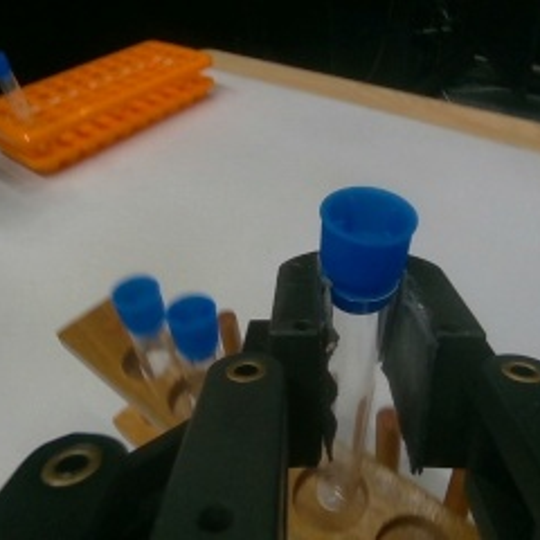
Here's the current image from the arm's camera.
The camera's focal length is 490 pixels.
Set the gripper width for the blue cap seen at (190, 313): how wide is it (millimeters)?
approximately 14 mm
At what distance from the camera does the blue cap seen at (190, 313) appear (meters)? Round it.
approximately 0.16 m
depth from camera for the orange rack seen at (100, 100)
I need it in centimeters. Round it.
approximately 50 cm
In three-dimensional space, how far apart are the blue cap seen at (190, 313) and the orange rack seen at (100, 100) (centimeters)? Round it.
approximately 43 cm
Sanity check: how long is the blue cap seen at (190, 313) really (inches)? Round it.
approximately 1 in
